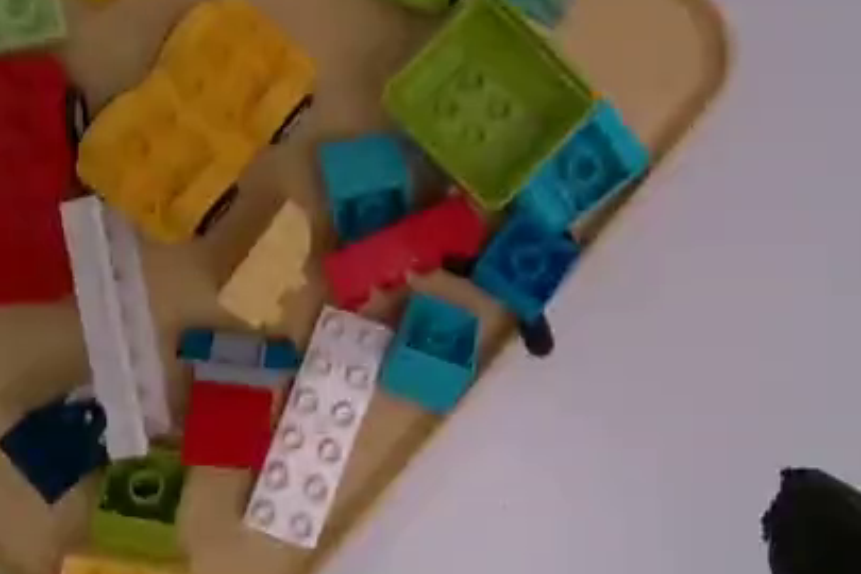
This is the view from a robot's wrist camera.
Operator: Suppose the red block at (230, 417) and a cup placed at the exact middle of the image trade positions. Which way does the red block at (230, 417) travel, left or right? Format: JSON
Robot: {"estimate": "right"}
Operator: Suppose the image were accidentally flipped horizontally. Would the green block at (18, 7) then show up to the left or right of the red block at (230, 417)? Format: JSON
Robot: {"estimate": "right"}
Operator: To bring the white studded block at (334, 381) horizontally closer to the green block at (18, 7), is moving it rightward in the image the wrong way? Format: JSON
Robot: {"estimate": "yes"}
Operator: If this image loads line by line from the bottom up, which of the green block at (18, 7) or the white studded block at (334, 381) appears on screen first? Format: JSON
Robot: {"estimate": "the white studded block"}
